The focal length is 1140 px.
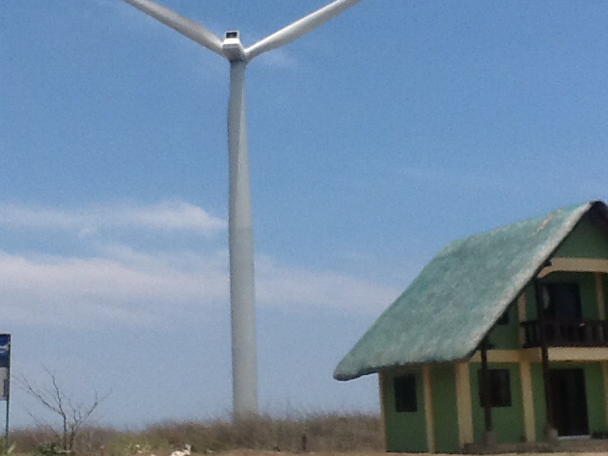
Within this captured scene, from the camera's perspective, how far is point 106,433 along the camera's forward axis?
40172mm

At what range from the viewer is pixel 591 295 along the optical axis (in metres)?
32.6

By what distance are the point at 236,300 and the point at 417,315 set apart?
910 cm

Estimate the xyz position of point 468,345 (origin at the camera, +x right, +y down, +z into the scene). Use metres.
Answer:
(4.02, 2.87, 28.22)

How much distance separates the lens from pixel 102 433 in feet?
130

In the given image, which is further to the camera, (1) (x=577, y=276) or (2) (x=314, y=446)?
(2) (x=314, y=446)

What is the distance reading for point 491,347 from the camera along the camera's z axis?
100ft

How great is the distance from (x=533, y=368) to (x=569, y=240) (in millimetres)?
3629

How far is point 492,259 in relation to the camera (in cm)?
3227

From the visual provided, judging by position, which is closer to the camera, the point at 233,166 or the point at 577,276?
the point at 577,276

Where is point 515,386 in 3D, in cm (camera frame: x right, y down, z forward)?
(568, 424, 3103)

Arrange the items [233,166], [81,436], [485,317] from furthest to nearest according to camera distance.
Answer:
[233,166] > [81,436] > [485,317]

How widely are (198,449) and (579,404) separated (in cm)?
1145

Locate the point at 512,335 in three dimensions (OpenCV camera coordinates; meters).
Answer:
(5.62, 2.90, 31.05)

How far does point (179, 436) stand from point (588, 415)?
1300cm

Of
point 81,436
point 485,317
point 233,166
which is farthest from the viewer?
point 233,166

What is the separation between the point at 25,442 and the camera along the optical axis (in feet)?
139

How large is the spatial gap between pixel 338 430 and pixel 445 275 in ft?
33.1

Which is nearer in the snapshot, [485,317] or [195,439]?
[485,317]

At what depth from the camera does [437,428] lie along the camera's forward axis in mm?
31318

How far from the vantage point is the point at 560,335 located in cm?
3060

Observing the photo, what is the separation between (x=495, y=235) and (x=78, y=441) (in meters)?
13.8

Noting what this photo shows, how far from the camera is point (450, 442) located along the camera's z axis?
30.6 m
